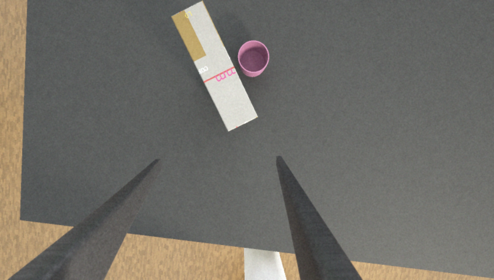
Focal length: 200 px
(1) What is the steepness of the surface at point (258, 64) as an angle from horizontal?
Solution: 0 degrees.
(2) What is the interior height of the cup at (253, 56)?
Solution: 0.039m.
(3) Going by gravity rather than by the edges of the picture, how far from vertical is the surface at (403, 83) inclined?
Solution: 90 degrees.
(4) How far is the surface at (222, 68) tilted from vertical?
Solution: 90 degrees.
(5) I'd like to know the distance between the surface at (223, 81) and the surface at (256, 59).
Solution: 0.193m.
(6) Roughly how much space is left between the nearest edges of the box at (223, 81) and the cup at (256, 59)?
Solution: 0.020m.
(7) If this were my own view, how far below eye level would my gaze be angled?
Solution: 84 degrees.
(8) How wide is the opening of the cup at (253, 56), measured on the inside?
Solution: 0.046m.
